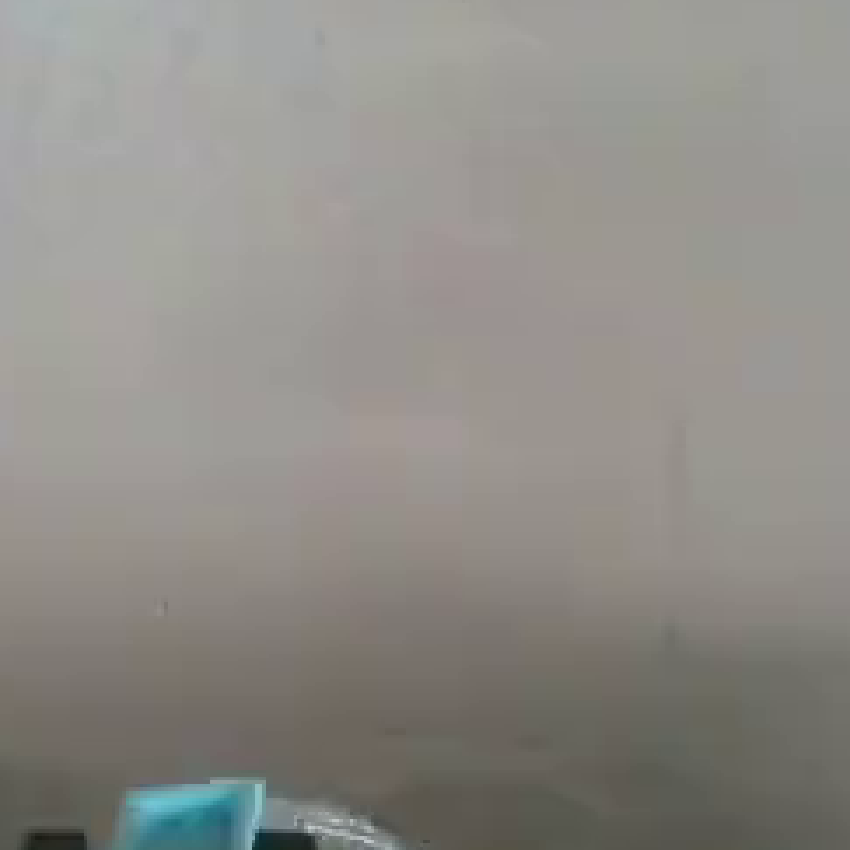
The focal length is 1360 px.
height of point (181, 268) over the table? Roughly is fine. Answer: 0 millimeters
